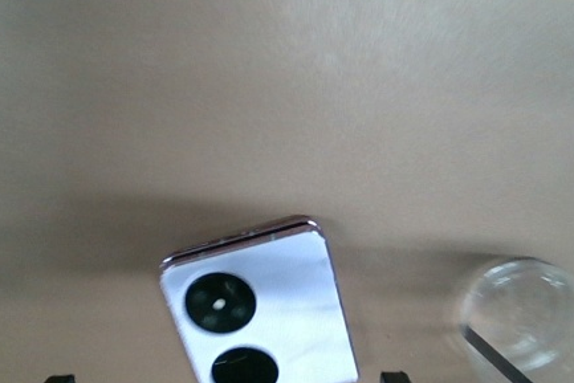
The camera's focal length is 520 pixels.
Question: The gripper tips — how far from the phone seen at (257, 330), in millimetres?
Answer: 70

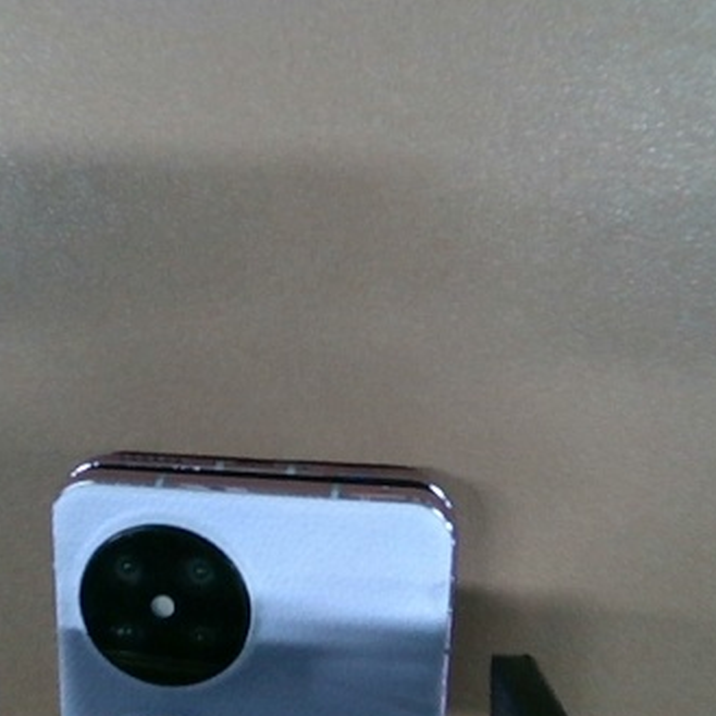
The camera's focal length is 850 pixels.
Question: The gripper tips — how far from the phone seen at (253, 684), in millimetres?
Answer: 13

